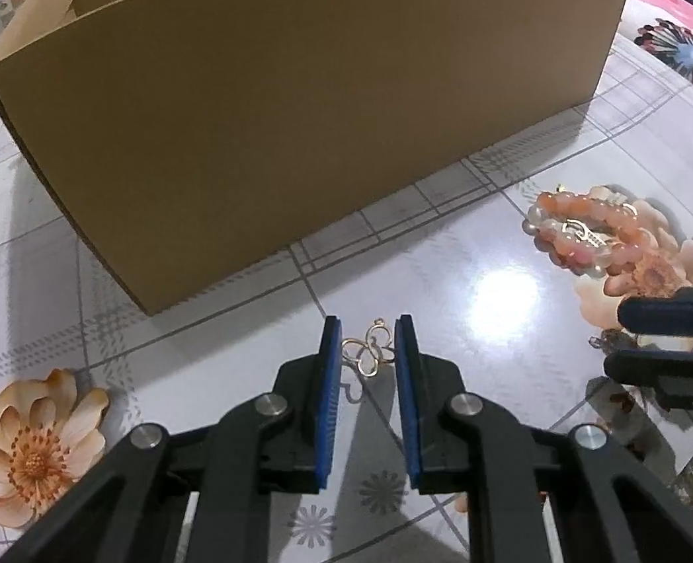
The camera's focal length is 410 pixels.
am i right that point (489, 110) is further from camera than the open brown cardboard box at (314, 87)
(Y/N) Y
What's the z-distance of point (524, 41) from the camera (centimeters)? The camera is 14.2 centimeters from point (524, 41).
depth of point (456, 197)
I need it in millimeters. About 174 millimeters.
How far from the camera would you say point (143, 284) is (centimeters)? About 13.3 centimeters from the camera.
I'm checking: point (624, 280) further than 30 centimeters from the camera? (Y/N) N
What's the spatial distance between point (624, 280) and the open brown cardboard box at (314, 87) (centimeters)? It comes to 14.6 centimeters.
